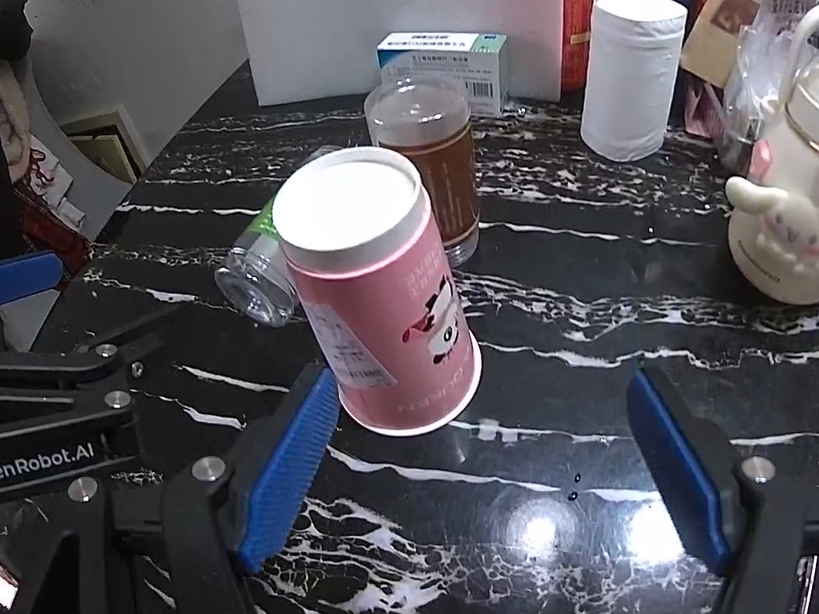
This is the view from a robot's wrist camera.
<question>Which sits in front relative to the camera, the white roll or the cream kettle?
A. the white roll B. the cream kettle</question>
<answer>B</answer>
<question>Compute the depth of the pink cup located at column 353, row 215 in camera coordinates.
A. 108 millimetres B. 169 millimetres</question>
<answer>B</answer>
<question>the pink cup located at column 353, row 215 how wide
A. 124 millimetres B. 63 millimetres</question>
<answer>B</answer>
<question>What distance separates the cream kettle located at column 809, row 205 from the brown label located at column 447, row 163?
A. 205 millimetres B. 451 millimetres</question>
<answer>A</answer>
